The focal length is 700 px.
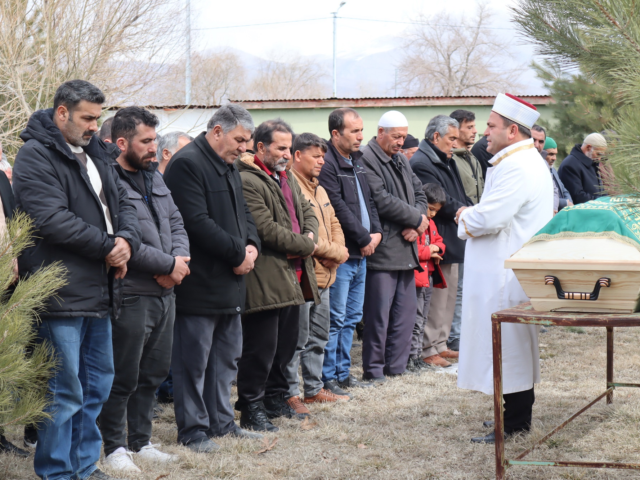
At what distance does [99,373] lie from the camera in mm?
3449

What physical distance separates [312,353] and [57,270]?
263cm

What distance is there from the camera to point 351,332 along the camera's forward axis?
19.0ft

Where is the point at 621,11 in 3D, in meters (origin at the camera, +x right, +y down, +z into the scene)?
(1.09, -0.82, 2.50)

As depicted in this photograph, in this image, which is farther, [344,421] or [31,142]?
[344,421]

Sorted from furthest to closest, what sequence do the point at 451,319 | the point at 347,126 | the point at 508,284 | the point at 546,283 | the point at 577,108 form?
the point at 577,108
the point at 451,319
the point at 347,126
the point at 508,284
the point at 546,283

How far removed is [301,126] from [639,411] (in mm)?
14829

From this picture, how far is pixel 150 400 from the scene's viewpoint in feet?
13.2

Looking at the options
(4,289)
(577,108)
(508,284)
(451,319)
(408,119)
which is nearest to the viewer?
(4,289)

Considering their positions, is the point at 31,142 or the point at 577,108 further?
the point at 577,108

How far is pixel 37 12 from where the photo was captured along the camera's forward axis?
1236 centimetres

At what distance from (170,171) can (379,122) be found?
2388mm

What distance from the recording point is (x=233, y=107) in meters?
4.32

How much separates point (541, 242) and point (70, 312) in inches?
91.0

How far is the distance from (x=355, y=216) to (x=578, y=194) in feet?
13.7

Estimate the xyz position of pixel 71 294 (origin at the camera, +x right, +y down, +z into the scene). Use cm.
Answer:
(-114, 25, 320)

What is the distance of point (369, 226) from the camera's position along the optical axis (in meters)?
5.83

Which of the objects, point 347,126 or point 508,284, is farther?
point 347,126

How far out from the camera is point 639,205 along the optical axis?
8.79 ft

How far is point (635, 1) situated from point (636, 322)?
1392mm

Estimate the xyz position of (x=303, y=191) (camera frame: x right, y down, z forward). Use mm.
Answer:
(-123, -374, 5321)

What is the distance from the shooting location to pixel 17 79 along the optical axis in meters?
11.2

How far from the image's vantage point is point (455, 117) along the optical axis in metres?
7.14
